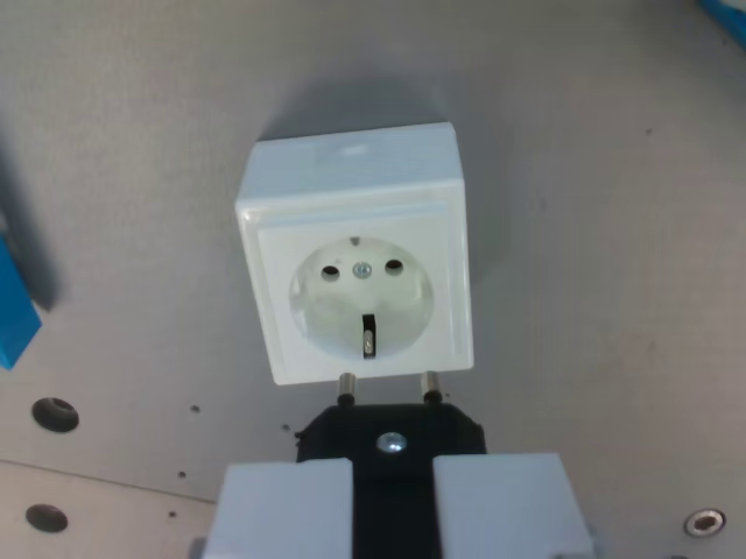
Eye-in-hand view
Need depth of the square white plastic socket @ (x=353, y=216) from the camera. 18.2 centimetres
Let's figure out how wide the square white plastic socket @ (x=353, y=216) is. 5.9 centimetres
